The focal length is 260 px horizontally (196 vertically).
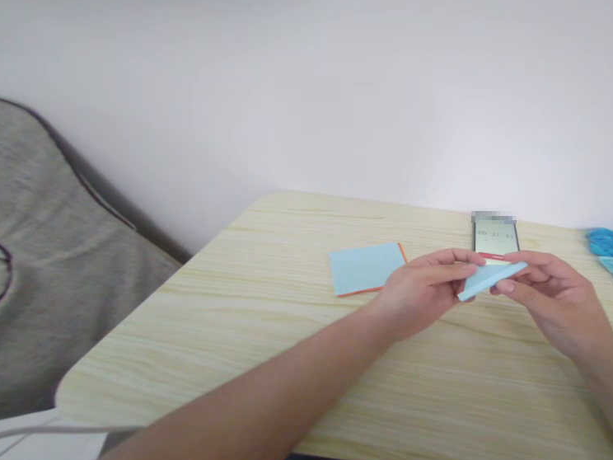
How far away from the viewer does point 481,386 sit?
0.765ft

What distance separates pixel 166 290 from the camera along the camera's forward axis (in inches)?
16.16

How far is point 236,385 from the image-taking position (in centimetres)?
25.8

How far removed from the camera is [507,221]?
0.357m

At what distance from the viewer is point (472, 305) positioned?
28.6cm

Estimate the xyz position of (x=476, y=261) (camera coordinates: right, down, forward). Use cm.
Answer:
(17.4, 4.9, 24.4)

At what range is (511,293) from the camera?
199 millimetres

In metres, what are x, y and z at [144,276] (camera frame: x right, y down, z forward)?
(-0.345, 0.141, 0.841)

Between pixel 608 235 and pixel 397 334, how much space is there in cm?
43.6

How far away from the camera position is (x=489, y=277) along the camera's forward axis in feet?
0.716

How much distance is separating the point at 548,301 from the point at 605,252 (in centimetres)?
27.2

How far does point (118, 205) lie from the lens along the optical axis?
774mm

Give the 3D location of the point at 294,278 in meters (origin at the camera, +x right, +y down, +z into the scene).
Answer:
(-0.012, 0.082, 0.381)

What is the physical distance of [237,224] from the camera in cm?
47.9
